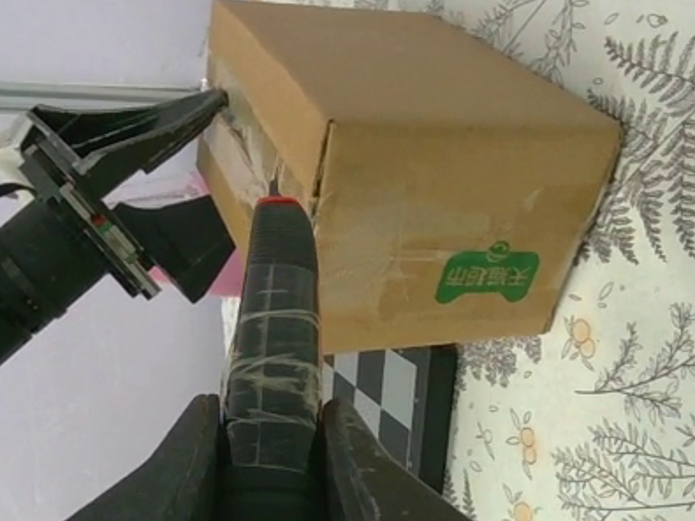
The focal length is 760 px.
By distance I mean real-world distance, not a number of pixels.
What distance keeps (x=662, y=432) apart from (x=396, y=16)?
0.767 ft

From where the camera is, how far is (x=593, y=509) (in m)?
0.309

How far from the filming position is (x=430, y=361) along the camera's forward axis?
0.388 metres

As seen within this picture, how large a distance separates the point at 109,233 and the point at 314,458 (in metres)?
0.281

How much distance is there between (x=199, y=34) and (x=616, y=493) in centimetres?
74.5

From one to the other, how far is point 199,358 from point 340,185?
72.7 cm

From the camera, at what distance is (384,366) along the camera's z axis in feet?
1.419

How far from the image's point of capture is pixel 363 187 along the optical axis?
263mm

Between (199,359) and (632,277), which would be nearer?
(632,277)

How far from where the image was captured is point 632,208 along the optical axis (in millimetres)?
292

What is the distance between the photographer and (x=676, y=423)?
0.272 metres

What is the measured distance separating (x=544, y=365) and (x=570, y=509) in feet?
0.202

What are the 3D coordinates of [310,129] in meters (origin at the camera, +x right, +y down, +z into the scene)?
(-0.013, -0.044, 0.262)

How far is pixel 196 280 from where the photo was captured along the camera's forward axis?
0.415 metres

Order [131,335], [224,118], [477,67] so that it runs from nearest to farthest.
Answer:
[477,67]
[224,118]
[131,335]

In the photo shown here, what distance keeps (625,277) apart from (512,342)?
0.250 feet

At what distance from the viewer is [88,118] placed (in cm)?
40.4

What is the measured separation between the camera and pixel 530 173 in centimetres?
28.5

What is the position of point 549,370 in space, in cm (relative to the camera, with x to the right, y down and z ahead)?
(8.6, 4.8, 33.4)

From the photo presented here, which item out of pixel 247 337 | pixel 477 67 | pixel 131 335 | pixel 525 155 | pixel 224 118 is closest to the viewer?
pixel 247 337

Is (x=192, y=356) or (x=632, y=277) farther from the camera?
(x=192, y=356)

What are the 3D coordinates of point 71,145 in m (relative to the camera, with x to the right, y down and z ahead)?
(-0.148, -0.061, 0.399)

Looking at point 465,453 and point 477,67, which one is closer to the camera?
point 477,67
